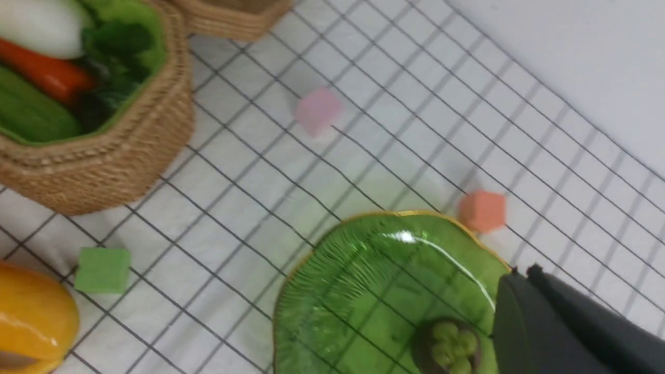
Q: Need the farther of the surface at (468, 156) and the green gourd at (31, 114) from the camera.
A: surface at (468, 156)
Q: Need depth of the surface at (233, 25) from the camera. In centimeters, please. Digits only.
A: 44.1
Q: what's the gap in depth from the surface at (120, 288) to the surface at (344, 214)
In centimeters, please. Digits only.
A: 9.1
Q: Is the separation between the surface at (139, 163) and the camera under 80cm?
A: Yes.
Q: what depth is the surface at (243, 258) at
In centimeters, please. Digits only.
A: 46.1
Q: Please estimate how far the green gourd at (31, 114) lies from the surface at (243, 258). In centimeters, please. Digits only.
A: 21.6
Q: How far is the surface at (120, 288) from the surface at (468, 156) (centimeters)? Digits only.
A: 39.0
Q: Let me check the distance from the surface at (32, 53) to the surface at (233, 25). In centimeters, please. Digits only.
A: 17.4
